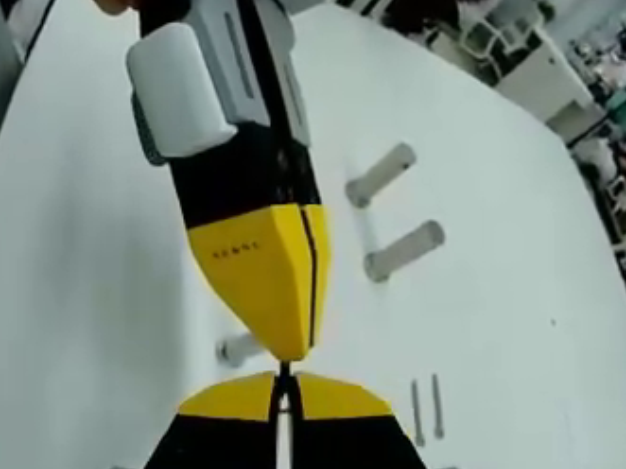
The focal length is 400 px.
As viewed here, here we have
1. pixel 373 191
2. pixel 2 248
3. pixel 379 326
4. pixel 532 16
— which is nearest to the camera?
pixel 2 248

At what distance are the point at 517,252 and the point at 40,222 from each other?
20.00 inches

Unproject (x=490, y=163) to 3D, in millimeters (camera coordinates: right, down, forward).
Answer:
(266, -99, 548)

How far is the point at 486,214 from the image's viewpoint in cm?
46.7

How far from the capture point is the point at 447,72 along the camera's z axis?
24.88 inches

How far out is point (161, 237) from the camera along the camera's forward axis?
0.227m

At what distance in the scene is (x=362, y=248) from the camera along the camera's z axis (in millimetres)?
317

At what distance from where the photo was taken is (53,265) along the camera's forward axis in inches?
7.14

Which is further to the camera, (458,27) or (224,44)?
(458,27)

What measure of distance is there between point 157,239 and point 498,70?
3.891m

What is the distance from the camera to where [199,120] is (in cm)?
8.5

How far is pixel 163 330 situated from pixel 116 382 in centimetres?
4.1

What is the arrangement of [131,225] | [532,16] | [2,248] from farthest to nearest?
[532,16] → [131,225] → [2,248]

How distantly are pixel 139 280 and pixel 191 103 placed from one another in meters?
0.153

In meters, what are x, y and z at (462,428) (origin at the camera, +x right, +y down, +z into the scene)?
(0.128, 0.163, 0.293)

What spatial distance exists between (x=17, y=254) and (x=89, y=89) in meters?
0.133

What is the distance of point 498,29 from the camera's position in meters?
2.153

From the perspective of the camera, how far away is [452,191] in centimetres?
44.0

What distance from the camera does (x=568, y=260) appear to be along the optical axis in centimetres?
58.9

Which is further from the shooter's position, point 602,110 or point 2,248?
point 602,110

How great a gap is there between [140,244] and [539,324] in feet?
1.496

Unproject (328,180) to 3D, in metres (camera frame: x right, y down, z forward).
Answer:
(0.013, -0.045, 0.331)

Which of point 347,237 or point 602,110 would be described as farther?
point 602,110
